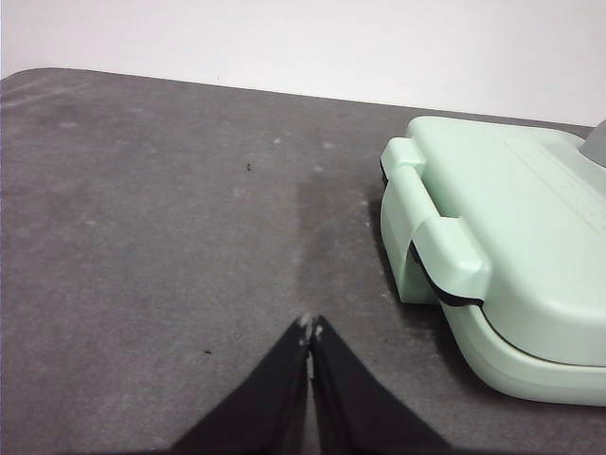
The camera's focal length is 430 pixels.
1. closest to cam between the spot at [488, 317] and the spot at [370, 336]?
spot at [488, 317]
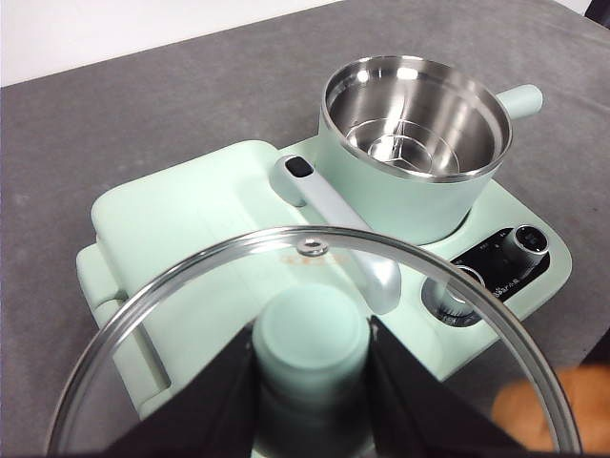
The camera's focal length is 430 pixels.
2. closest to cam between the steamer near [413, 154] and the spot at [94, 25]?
steamer near [413, 154]
